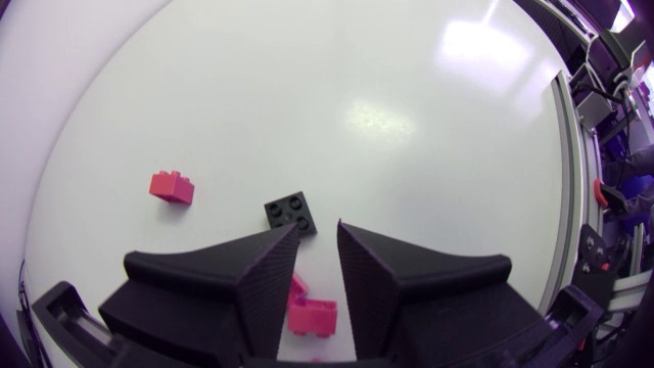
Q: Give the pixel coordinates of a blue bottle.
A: There isn't a blue bottle in this view.
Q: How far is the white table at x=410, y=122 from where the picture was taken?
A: The estimated depth of the white table at x=410, y=122 from the camera is 208 millimeters.
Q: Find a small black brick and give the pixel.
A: x=291, y=213
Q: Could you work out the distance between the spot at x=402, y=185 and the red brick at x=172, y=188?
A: Straight-line distance, the spot at x=402, y=185 to the red brick at x=172, y=188: 194 millimeters.
